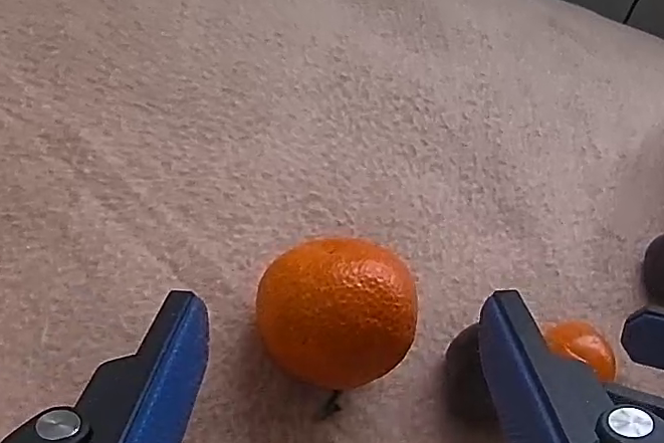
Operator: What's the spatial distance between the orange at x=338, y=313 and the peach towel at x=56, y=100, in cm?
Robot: It comes to 10.5cm.
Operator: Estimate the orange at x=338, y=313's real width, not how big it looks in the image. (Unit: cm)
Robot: 3.7cm
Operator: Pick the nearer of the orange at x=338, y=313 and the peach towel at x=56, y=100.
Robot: The orange is closer.
